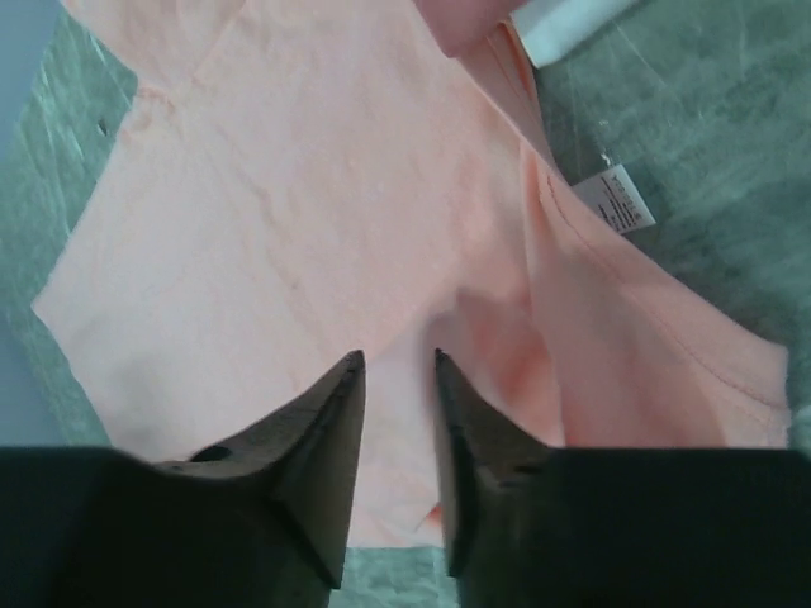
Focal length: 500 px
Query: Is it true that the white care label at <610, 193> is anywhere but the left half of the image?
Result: yes
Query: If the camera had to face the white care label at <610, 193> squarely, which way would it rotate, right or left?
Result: right
